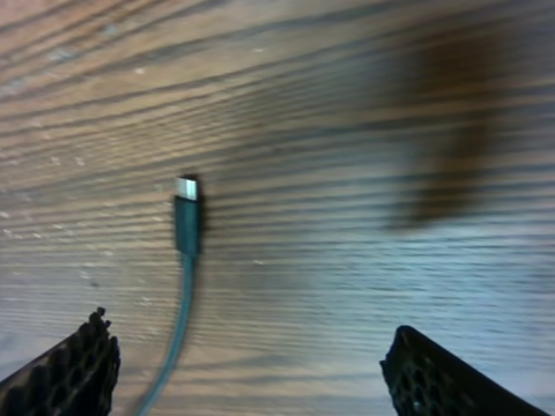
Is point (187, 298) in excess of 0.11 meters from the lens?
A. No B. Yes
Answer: B
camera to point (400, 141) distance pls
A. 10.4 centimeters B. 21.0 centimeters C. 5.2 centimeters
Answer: A
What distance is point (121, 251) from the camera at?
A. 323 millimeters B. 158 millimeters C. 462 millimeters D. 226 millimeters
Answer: B
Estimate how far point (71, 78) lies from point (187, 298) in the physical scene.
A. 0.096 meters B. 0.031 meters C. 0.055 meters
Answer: A
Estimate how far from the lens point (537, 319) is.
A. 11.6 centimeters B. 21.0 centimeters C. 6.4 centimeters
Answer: A
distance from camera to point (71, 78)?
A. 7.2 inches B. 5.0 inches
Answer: B
